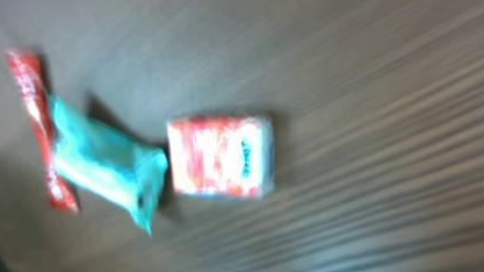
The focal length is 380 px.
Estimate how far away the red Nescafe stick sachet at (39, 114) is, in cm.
36.4
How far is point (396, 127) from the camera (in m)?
0.24
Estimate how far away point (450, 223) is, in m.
0.24
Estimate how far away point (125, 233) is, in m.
0.38
